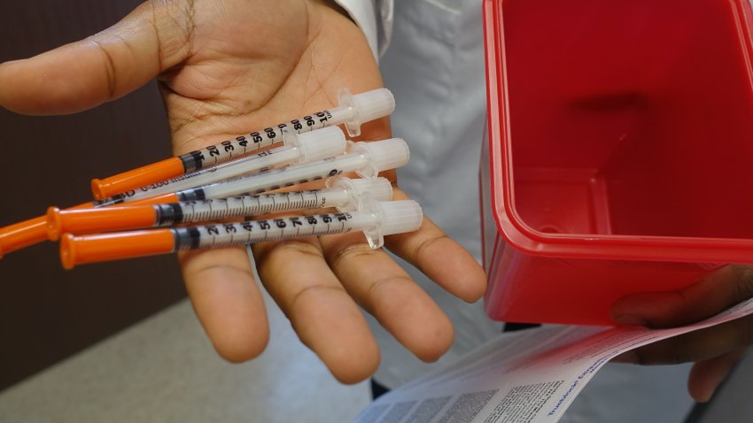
<question>Give me the depth of the syringe located at (244, 232).</question>
<answer>Roughly 0.318 m from the viewpoint.</answer>
<question>In this picture, how far from the camera is the white plunger tip located at (321, 144)?</question>
<answer>0.356 m or so.</answer>
<question>Give me the depth of the spot at pixel (467, 136).</question>
<answer>The camera is 0.429 m from the spot at pixel (467, 136).</answer>
<question>Report the depth value at the spot at pixel (678, 250).</question>
<answer>Looks like 0.311 m.</answer>
<question>what is distance of the spot at pixel (209, 162) to the camera</question>
<answer>It's about 0.350 m away.</answer>
